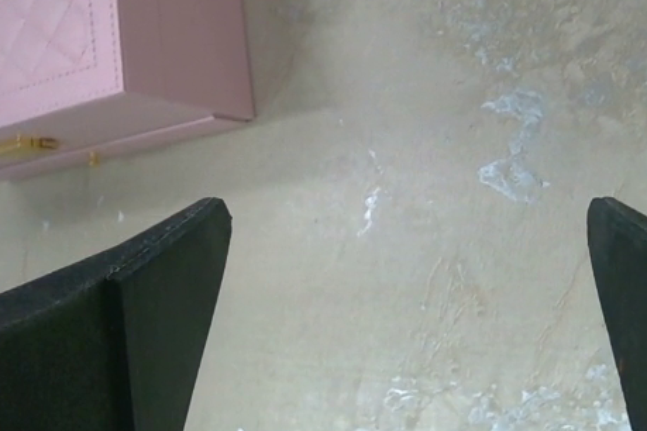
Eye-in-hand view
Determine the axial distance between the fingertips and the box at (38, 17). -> ~16.3 centimetres
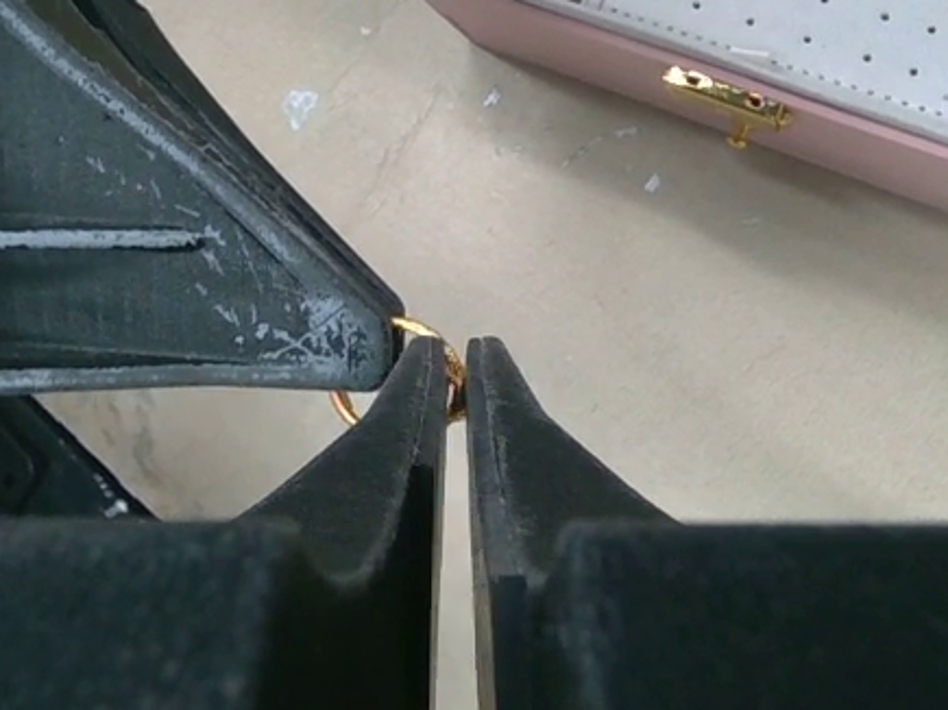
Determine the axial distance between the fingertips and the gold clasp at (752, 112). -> ~11.5 centimetres
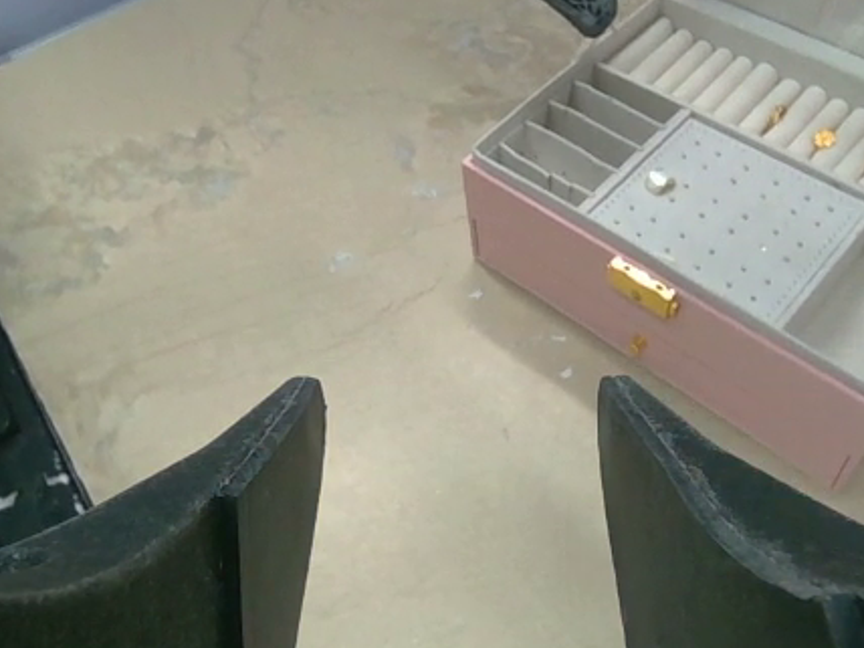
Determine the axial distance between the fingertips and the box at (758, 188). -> ~22.5 centimetres
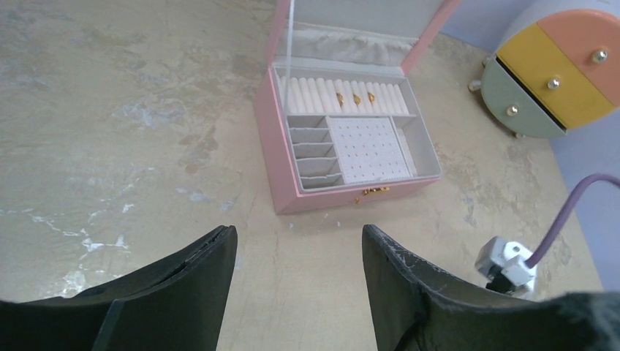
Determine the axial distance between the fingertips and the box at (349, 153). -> ~21.1 centimetres
